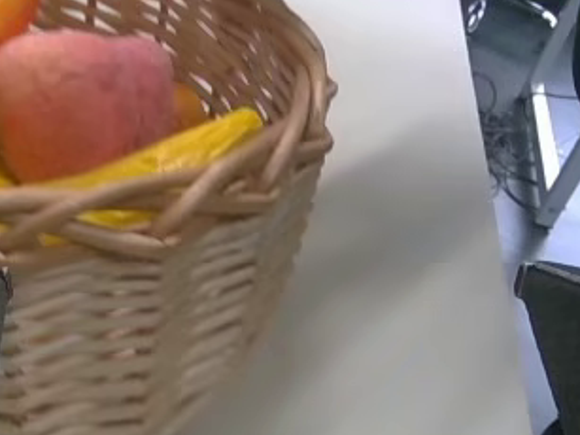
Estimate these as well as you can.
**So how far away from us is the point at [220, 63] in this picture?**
27.6 cm.

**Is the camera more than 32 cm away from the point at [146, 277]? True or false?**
False.

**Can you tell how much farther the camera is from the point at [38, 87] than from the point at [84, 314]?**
7.6 cm.

